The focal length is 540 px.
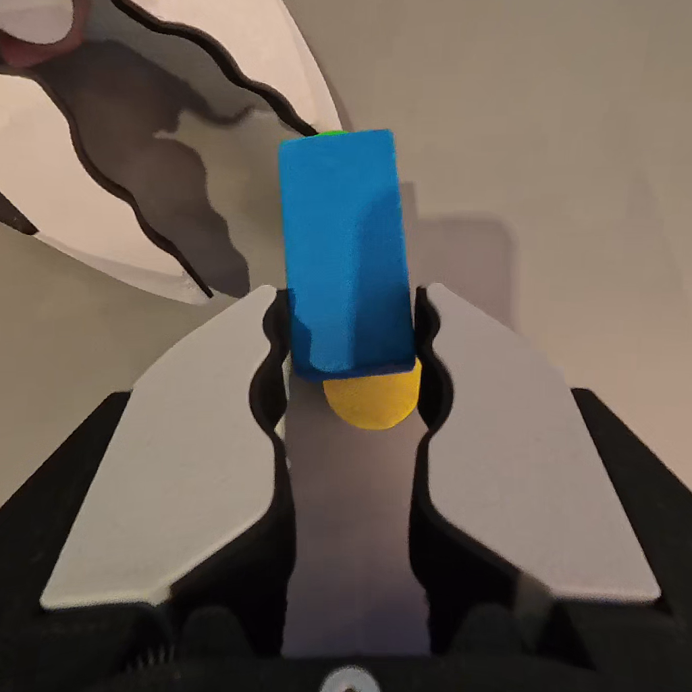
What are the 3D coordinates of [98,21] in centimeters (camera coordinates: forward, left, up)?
(23.5, 10.9, 14.3)

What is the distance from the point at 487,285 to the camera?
224mm

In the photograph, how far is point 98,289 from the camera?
229 mm

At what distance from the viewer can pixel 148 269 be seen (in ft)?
0.551

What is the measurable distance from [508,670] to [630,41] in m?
0.261

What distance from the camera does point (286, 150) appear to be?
0.135 meters

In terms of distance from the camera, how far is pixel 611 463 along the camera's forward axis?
0.262ft

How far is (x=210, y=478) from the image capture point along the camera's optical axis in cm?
7.9

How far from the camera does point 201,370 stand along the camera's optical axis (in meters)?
0.100

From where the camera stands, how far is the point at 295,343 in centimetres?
13.0

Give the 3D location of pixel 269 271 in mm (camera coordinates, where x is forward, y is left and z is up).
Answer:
(227, 32, 32)

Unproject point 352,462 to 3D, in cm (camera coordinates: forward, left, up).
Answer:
(22.3, -0.2, -4.7)

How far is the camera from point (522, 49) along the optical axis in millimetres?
228
